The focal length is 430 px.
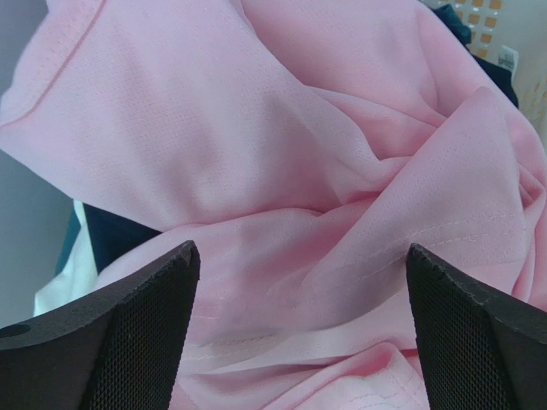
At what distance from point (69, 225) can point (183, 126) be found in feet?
0.655

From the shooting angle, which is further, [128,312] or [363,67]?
[363,67]

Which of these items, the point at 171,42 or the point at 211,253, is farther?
the point at 211,253

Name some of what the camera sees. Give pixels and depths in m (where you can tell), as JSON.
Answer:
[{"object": "navy t-shirt", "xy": [114, 238], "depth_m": 0.213}, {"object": "pink t-shirt", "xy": [272, 135]}]

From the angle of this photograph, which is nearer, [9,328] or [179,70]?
[9,328]

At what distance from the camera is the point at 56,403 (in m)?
0.067

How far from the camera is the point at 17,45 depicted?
0.846 ft

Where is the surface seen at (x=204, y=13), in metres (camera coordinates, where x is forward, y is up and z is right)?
(0.142, 0.064, -0.023)

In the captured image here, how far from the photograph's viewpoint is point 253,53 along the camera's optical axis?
143mm

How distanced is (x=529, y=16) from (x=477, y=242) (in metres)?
0.163

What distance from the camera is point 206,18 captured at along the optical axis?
142mm

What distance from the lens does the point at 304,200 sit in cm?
17.5

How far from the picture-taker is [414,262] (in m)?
0.134

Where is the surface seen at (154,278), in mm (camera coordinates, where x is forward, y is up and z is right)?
(108, -18, -29)

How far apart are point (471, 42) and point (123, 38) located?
0.732 feet

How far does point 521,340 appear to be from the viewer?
6.9 cm

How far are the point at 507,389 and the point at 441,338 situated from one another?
0.115 ft

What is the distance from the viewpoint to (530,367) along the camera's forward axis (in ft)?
0.214
